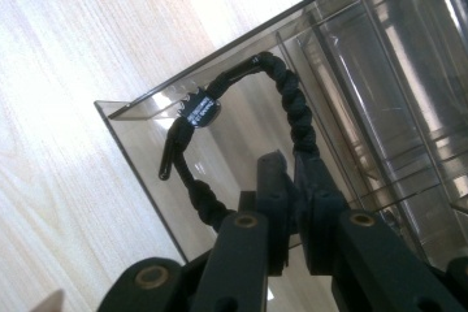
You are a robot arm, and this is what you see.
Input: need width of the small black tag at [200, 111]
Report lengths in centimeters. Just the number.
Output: 1.1
